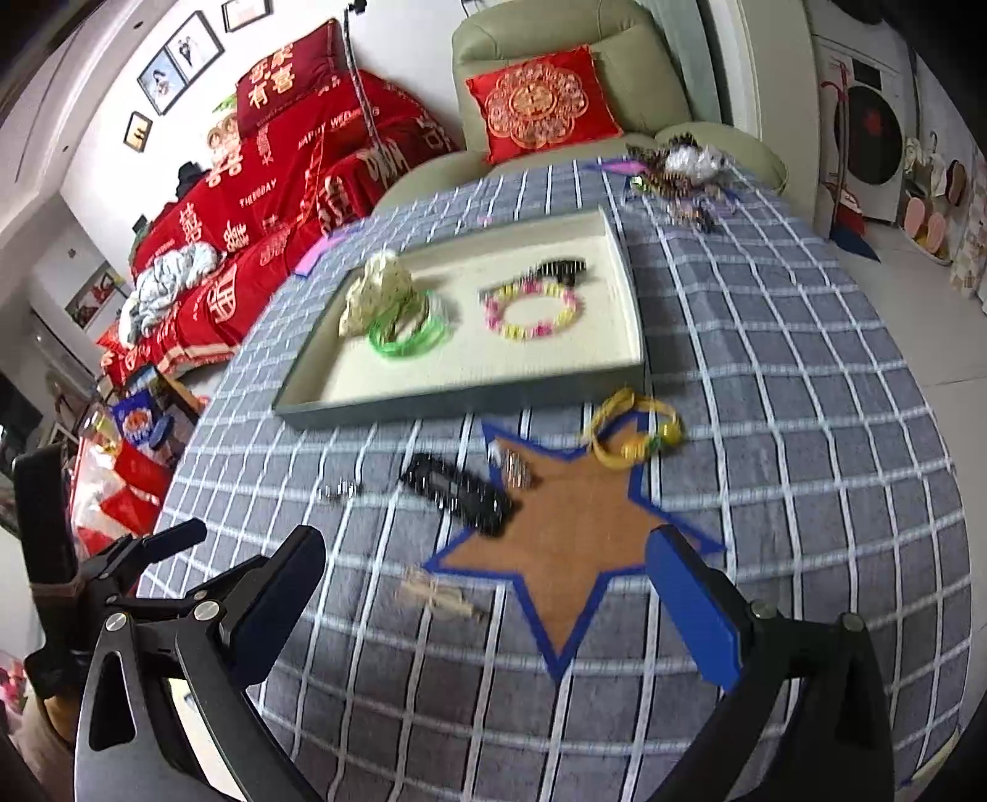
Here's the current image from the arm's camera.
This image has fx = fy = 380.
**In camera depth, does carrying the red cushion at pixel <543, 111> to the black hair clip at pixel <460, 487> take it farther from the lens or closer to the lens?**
Closer

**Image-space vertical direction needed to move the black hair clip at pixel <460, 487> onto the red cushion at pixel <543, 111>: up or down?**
Up

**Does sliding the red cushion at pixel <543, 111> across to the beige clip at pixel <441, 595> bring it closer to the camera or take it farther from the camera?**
Closer

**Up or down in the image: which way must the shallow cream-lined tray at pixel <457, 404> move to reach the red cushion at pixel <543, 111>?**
Up

